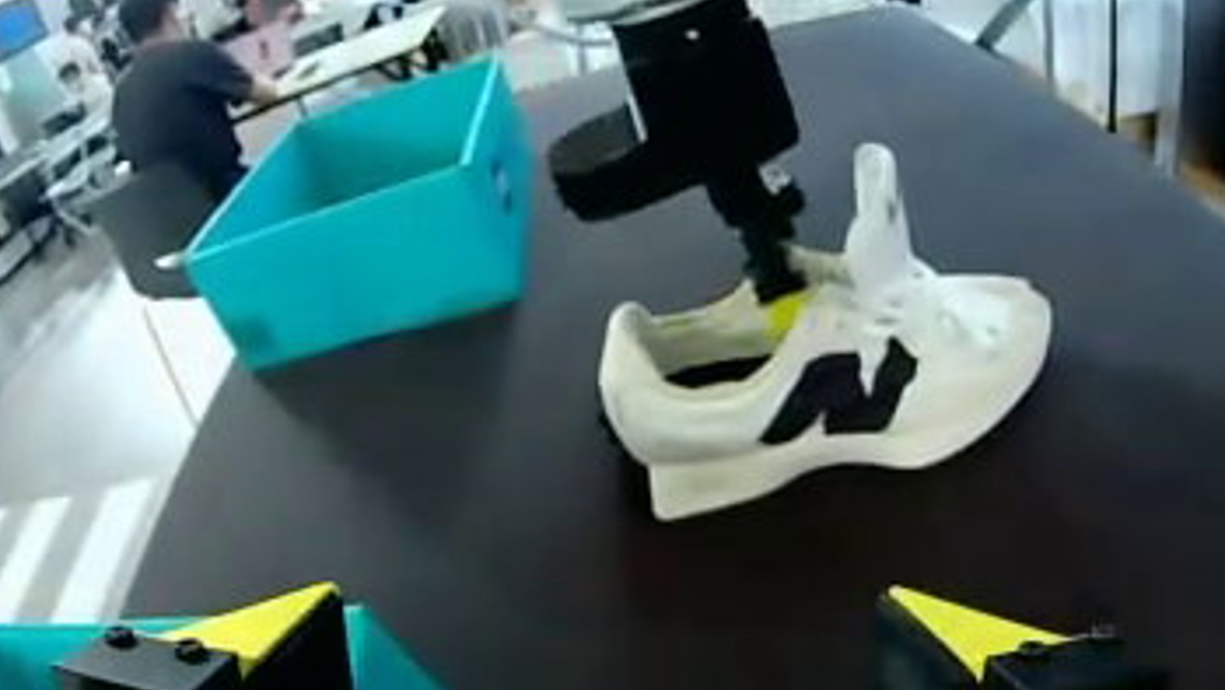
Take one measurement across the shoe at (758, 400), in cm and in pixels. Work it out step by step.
Real span ≈ 20.5 cm
Edges: (650, 472), (945, 277)
Span in the image = sqrt((945 - 650)^2 + (472 - 277)^2) = 354 px
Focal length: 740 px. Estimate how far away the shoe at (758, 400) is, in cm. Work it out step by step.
Distance from the camera = focal length * real span / span in the image = 740 * 20.5 / 354 = 42.9 cm
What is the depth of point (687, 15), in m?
0.29
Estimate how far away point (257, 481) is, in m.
0.55
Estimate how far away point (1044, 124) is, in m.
0.70
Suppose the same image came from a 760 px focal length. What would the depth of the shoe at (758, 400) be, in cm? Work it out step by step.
Distance from the camera = focal length * real span / span in the image = 760 * 20.5 / 354 = 44.0 cm
